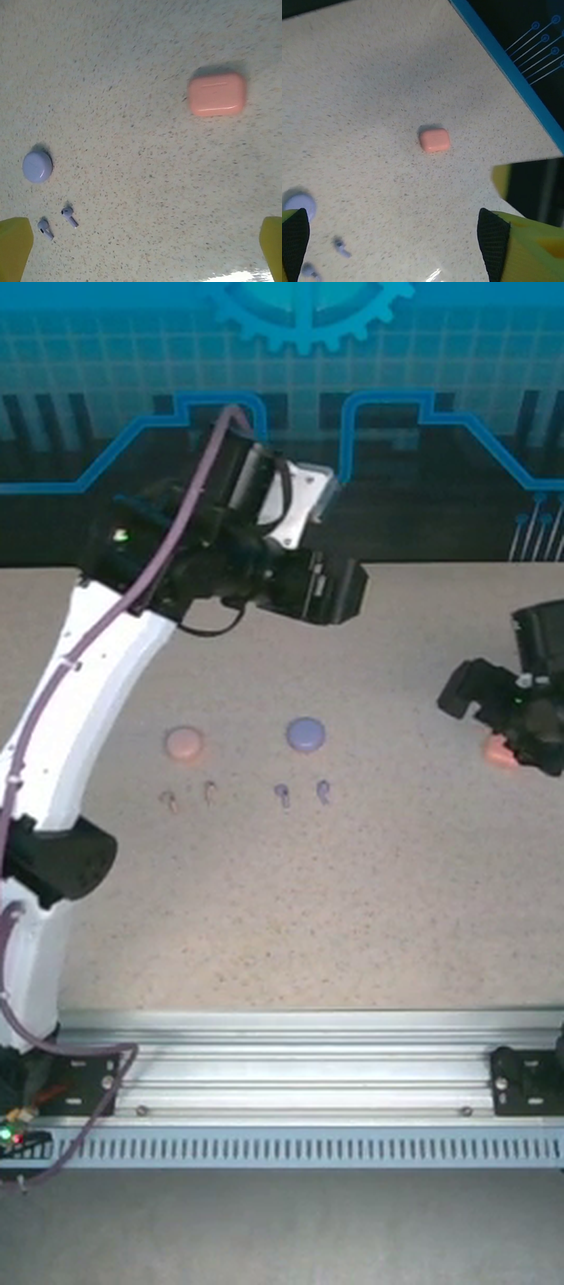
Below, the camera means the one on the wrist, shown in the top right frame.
Operator: I'm wondering whether the coral case near x=434, y=139 is less wide than 41 millimetres. Yes or no?
Robot: No.
Operator: In this picture, how far from the camera is the coral case near x=434, y=139? Roughly is fine. Answer in a sentence.
Robot: It's roughly 459 millimetres from the lens.
